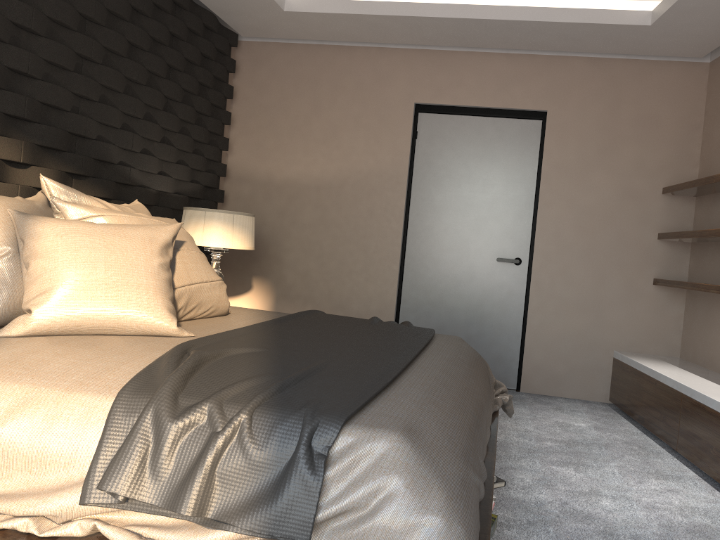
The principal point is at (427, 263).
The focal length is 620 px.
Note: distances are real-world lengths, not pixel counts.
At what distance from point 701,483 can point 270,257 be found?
3376 mm

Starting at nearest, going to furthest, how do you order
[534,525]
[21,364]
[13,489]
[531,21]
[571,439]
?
[13,489], [21,364], [534,525], [571,439], [531,21]

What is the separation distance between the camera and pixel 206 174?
4479 millimetres

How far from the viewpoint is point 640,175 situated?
446 centimetres

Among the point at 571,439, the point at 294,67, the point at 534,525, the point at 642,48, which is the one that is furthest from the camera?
the point at 294,67

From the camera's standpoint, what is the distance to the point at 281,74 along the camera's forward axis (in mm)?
4856

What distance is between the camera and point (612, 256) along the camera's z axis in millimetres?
4496

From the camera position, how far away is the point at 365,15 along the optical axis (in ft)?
13.5

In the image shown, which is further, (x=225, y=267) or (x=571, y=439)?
(x=225, y=267)

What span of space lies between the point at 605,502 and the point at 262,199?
343 cm

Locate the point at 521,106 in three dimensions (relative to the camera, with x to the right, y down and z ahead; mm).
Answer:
(693, -1166, 4585)

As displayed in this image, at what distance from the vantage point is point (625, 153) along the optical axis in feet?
14.7

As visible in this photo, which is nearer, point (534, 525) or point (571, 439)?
point (534, 525)

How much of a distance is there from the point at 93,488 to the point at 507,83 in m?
3.97

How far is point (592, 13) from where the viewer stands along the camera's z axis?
12.8 ft

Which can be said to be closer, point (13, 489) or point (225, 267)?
point (13, 489)

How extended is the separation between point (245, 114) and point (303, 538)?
13.7 feet

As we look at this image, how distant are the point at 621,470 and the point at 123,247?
2422 mm

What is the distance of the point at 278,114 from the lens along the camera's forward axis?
486cm

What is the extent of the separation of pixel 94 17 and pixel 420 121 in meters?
2.29

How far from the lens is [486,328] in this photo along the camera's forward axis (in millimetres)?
4684

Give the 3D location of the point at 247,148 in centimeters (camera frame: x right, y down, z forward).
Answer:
(-143, -92, 490)

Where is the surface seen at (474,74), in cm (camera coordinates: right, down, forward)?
(35, -142, 463)
